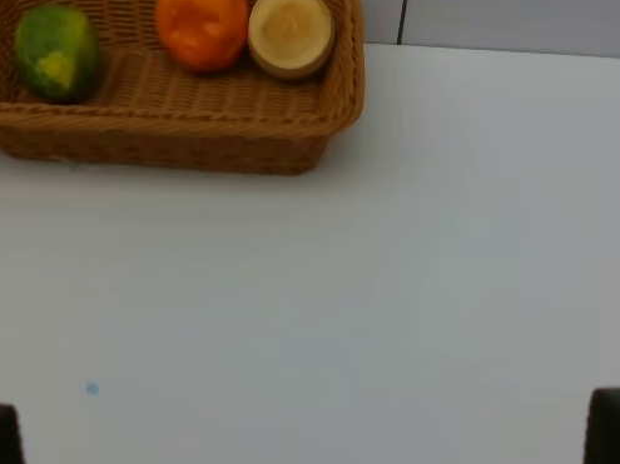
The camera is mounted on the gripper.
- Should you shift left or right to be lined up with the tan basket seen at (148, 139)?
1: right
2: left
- 2: left
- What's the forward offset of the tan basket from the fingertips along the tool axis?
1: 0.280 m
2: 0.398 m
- 2: 0.398 m
